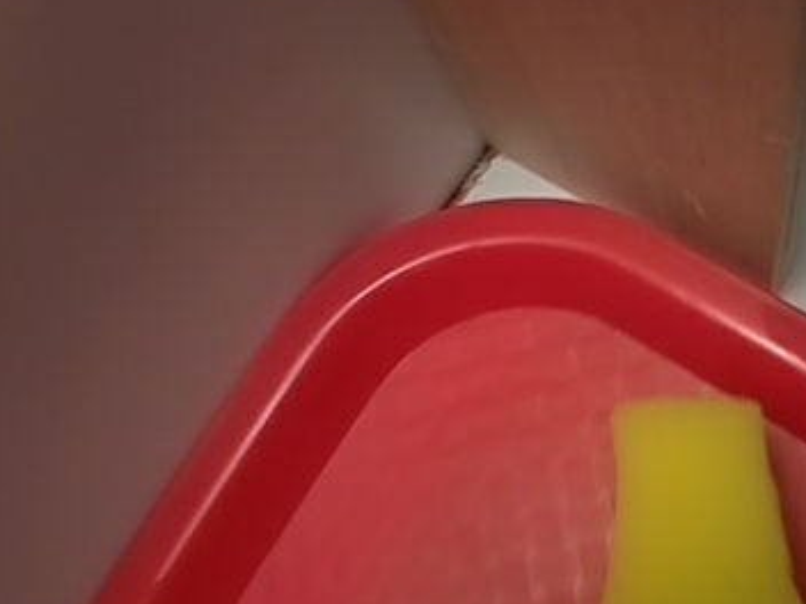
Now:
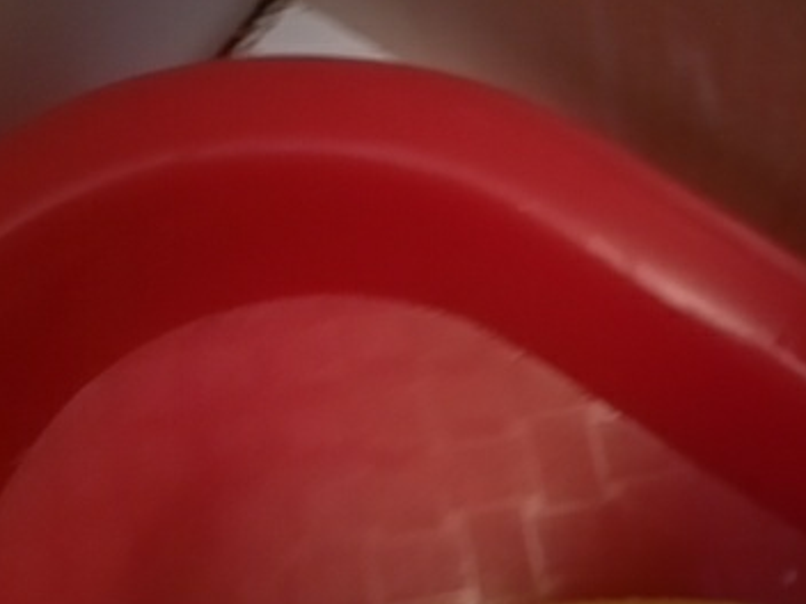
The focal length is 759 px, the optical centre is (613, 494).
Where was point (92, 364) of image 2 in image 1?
[408, 344]
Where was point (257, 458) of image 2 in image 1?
[491, 388]
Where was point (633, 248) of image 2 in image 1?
[672, 279]
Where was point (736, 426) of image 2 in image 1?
[725, 362]
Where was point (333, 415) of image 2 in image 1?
[528, 366]
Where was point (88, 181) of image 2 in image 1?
[419, 256]
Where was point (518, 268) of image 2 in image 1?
[619, 291]
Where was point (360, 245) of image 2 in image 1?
[543, 283]
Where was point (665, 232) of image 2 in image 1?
[686, 271]
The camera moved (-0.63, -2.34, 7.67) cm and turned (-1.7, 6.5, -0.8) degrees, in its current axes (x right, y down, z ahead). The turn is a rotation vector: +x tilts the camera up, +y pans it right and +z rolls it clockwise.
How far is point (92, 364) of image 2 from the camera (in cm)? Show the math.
Same point in image 1: (408, 344)
Lens distortion: too large to triangulate
Depth ≈ 7.7 cm
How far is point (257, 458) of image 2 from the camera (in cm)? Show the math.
Same point in image 1: (491, 388)
Lens distortion: small
Corrected for the turn = (491, 388) rotated by (1.7, -6.5, 0.8) degrees = (402, 360)
Parallax in x = 402 - 257 = 145 px
Pixels from centre = 402 - 613 = -211 px
Depth = (focal length × move right - pixels from centre × move ahead) / parallax = (759 × (-0.63) - (-211) × 7.67) / 145 = (-478.17 - (-1618.37)) / 145 = 1140.2 / 145 = 7.9 cm
